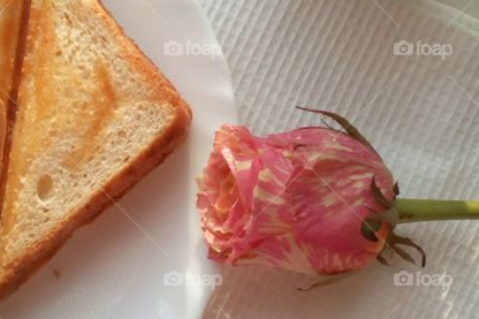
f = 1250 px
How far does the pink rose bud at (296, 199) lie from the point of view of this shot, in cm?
43.1 centimetres.
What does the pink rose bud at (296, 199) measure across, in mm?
49 millimetres.
